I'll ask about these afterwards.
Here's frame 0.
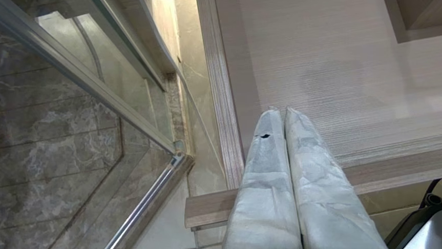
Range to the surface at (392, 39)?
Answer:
about 425 mm
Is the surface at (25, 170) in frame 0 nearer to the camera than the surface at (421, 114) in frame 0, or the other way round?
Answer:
the surface at (421, 114) in frame 0
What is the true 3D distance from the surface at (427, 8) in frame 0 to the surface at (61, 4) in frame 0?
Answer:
about 391 mm
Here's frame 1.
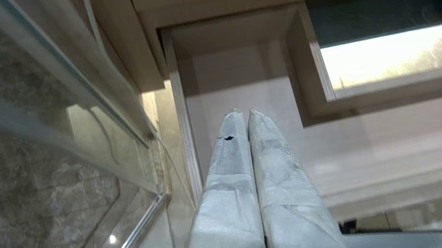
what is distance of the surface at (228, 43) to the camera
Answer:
about 711 mm
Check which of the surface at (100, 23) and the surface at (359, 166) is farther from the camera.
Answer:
the surface at (359, 166)
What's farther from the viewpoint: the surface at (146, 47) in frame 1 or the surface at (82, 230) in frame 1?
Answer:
the surface at (82, 230) in frame 1
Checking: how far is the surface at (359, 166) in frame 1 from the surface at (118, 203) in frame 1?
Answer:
about 591 mm
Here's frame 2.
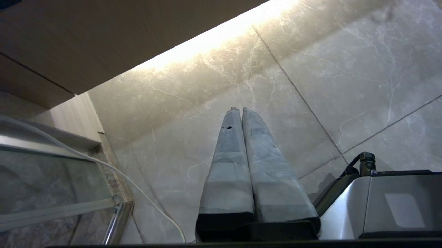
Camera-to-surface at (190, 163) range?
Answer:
about 631 mm
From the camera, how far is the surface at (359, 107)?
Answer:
about 654 mm
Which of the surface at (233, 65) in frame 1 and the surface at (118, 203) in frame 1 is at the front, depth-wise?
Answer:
the surface at (233, 65) in frame 1
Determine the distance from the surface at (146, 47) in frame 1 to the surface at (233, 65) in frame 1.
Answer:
about 217 mm
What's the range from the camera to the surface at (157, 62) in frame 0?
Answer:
about 620 mm
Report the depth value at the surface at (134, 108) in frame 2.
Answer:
about 677 mm
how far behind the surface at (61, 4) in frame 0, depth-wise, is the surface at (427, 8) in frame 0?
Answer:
about 66 mm
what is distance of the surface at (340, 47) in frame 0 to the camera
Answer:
about 427 mm
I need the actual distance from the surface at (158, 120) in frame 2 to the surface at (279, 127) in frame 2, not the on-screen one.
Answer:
about 355 mm
